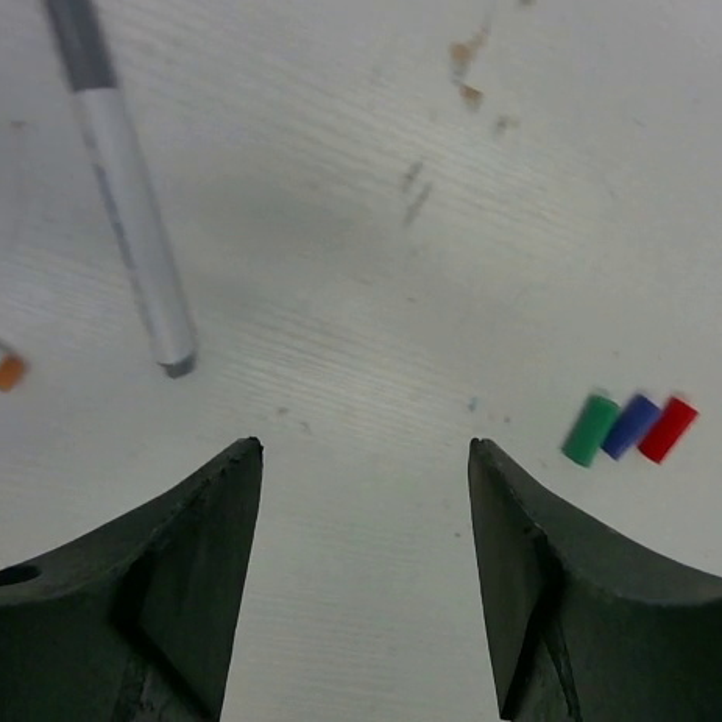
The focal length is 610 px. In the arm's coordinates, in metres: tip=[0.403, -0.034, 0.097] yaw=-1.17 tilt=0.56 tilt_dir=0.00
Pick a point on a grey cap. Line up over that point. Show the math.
Grey cap: pixel (70, 5)
Spot straight below the gripper: (327, 345)
Gap right in the image ~ -0.070 m
Gap up in the image ~ 0.107 m
Image right, in the arm's axes = (cos(yaw), sin(yaw)) = (cos(-1.17), sin(-1.17)) = (0.390, -0.921)
Image up, in the arm's axes = (-sin(yaw), cos(yaw)) = (0.921, 0.390)
Move = gap right * image right + gap up * image up = -0.070 * (0.390, -0.921) + 0.107 * (0.921, 0.390) = (0.071, 0.106) m
New position = tip + move = (0.403, -0.034) + (0.071, 0.106) = (0.474, 0.072) m
Distance to move = sqrt(0.071**2 + 0.106**2) = 0.128 m
Lined up to begin with (within 0.02 m)? 0.128 >= 0.02, so no
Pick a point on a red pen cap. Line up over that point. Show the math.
Red pen cap: pixel (680, 414)
Spot straight below the gripper: (327, 345)
Gap right in the image ~ 0.157 m
Gap up in the image ~ -0.042 m
Image right, in the arm's axes = (cos(yaw), sin(yaw)) = (cos(-1.17), sin(-1.17)) = (0.390, -0.921)
Image up, in the arm's axes = (-sin(yaw), cos(yaw)) = (0.921, 0.390)
Move = gap right * image right + gap up * image up = 0.157 * (0.390, -0.921) + (-0.042) * (0.921, 0.390) = (0.023, -0.161) m
New position = tip + move = (0.403, -0.034) + (0.023, -0.161) = (0.426, -0.195) m
Distance to move = sqrt(0.023**2 + (-0.161)**2) = 0.163 m
Lined up to begin with (within 0.02 m)? 0.163 >= 0.02, so no
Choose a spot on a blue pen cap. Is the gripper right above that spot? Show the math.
Blue pen cap: pixel (641, 414)
Spot straight below the gripper: (327, 345)
Gap right in the image ~ 0.136 m
Gap up in the image ~ -0.039 m
Image right, in the arm's axes = (cos(yaw), sin(yaw)) = (cos(-1.17), sin(-1.17)) = (0.390, -0.921)
Image up, in the arm's axes = (-sin(yaw), cos(yaw)) = (0.921, 0.390)
Move = gap right * image right + gap up * image up = 0.136 * (0.390, -0.921) + (-0.039) * (0.921, 0.390) = (0.017, -0.140) m
New position = tip + move = (0.403, -0.034) + (0.017, -0.140) = (0.420, -0.174) m
Distance to move = sqrt(0.017**2 + (-0.140)**2) = 0.141 m
Lined up (within 0.02 m)? 0.141 >= 0.02, so no
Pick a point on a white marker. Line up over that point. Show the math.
White marker: pixel (108, 133)
Spot straight below the gripper: (327, 345)
Gap right in the image ~ -0.066 m
Gap up in the image ~ 0.073 m
Image right, in the arm's axes = (cos(yaw), sin(yaw)) = (cos(-1.17), sin(-1.17)) = (0.390, -0.921)
Image up, in the arm's axes = (-sin(yaw), cos(yaw)) = (0.921, 0.390)
Move = gap right * image right + gap up * image up = -0.066 * (0.390, -0.921) + 0.073 * (0.921, 0.390) = (0.041, 0.089) m
New position = tip + move = (0.403, -0.034) + (0.041, 0.089) = (0.444, 0.055) m
Distance to move = sqrt(0.041**2 + 0.089**2) = 0.098 m
Lined up to begin with (within 0.02 m)? 0.098 >= 0.02, so no
